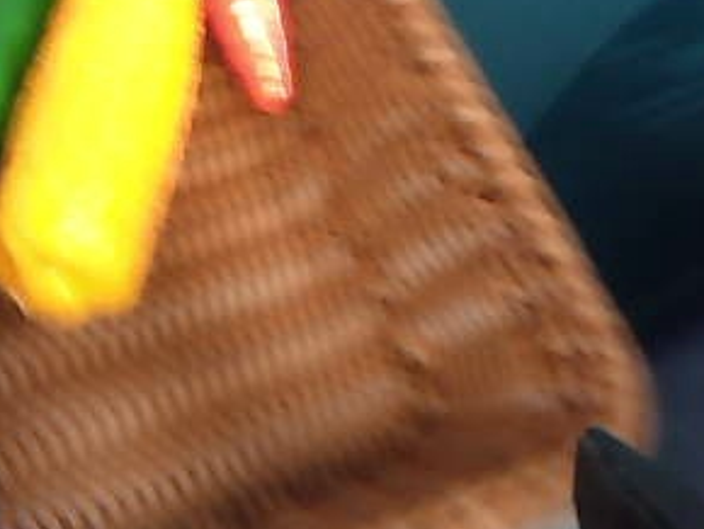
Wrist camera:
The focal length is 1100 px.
The bumpy orange-yellow corn near <95, 149> lies at roughly 29.1 cm from the camera.
In the real scene, the basket near <294, 348> and the bumpy orange-yellow corn near <95, 149> are separated by 8.8 cm, point to point.
Looking through the camera, the basket near <294, 348> is about 33.4 cm away.
Along the camera's viewing axis, pixel <112, 471> is 30.5 cm out.
In this image, the depth of pixel <452, 212> is roughly 32.4 cm.
From the viewpoint of this photo, pixel <27, 151> is 28.9 cm away.
The depth of pixel <212, 467> is 31.3 cm.
